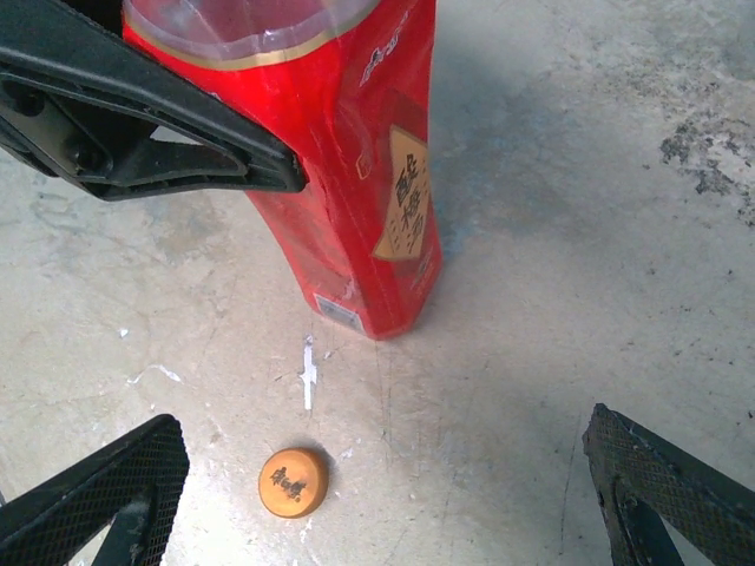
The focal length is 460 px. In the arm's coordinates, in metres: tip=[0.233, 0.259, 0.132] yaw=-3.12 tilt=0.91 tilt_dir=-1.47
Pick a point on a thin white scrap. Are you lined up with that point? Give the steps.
Thin white scrap: at (308, 372)
Going straight down, the gripper lands at: (415, 465)
Gap right in the picture ≈ -0.052 m
Gap up in the picture ≈ 0.045 m
Picture right, in the arm's axes = (cos(yaw), sin(yaw)) = (cos(-3.12), sin(-3.12)) = (-1.000, -0.022)
Picture up, in the arm's axes = (-sin(yaw), cos(yaw)) = (0.022, -1.000)
Move = gap right × picture right + gap up × picture up = -0.052 × (-1.000, -0.022) + 0.045 × (0.022, -1.000) = (0.053, -0.044) m
Goal = tip + move = (0.233, 0.259) + (0.053, -0.044) = (0.286, 0.215) m
Length of the move = √(0.053² + (-0.044)²) = 0.069 m
Lined up (within 0.02 m)? 0.069 ≥ 0.02, so no
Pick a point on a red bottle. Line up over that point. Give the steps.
Red bottle: at (367, 177)
Going straight down, the gripper lands at: (415, 465)
Gap right in the picture ≈ -0.003 m
Gap up in the picture ≈ 0.062 m
Picture right, in the arm's axes = (cos(yaw), sin(yaw)) = (cos(-3.12), sin(-3.12)) = (-1.000, -0.022)
Picture up, in the arm's axes = (-sin(yaw), cos(yaw)) = (0.022, -1.000)
Move = gap right × picture right + gap up × picture up = -0.003 × (-1.000, -0.022) + 0.062 × (0.022, -1.000) = (0.004, -0.062) m
Goal = tip + move = (0.233, 0.259) + (0.004, -0.062) = (0.237, 0.197) m
Length of the move = √(0.004² + (-0.062)²) = 0.062 m
Already lined up (within 0.02 m)? 0.062 ≥ 0.02, so no
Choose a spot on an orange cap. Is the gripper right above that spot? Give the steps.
Orange cap: at (293, 482)
Going straight down, the gripper lands at: (415, 465)
Gap right in the picture ≈ -0.054 m
Gap up in the picture ≈ -0.007 m
Picture right, in the arm's axes = (cos(yaw), sin(yaw)) = (cos(-3.12), sin(-3.12)) = (-1.000, -0.022)
Picture up, in the arm's axes = (-sin(yaw), cos(yaw)) = (0.022, -1.000)
Move = gap right × picture right + gap up × picture up = -0.054 × (-1.000, -0.022) + (-0.007) × (0.022, -1.000) = (0.054, 0.008) m
Goal = tip + move = (0.233, 0.259) + (0.054, 0.008) = (0.287, 0.267) m
Length of the move = √(0.054² + 0.008²) = 0.055 m
Lined up (within 0.02 m)? 0.055 ≥ 0.02, so no
